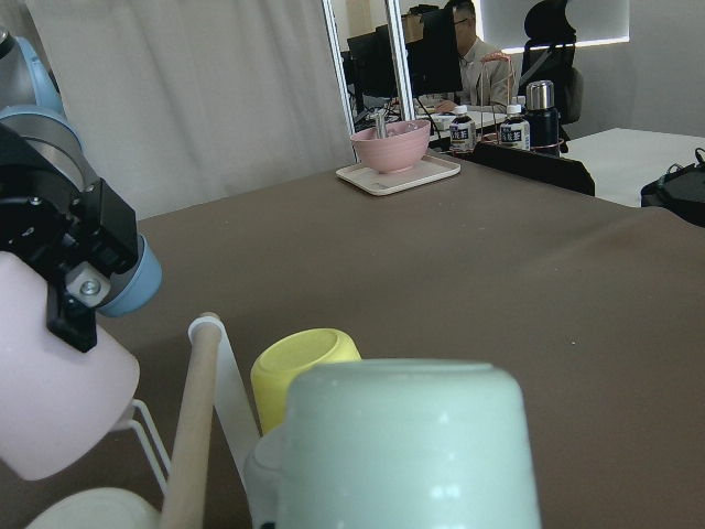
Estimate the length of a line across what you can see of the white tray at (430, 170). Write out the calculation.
Actual size ≈ 25.9 cm
Edges: (350, 182), (460, 168)
Apparent size = √((460 - 350)² + (182 - 168)²) = 111 px
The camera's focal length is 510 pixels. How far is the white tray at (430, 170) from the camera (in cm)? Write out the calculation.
Distance = focal length × actual size / apparent size = 510 × 25.9 / 111 = 119.0 cm
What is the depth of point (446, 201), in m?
0.963
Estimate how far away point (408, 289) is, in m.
0.666
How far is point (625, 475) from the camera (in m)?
0.348
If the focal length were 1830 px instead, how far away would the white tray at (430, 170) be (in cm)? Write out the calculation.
Distance = focal length × actual size / apparent size = 1830 × 25.9 / 111 = 427.0 cm
